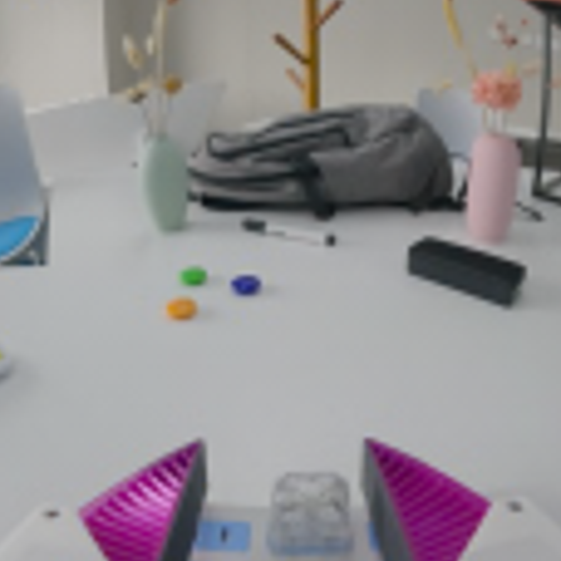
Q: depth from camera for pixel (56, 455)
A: approximately 24.4 centimeters
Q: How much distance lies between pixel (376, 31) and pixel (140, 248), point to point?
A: approximately 248.6 centimeters
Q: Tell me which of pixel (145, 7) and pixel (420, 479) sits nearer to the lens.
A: pixel (420, 479)
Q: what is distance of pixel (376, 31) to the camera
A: approximately 236.9 centimeters
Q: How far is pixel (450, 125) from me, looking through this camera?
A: approximately 152.1 centimeters
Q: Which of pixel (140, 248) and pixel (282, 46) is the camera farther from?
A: pixel (282, 46)
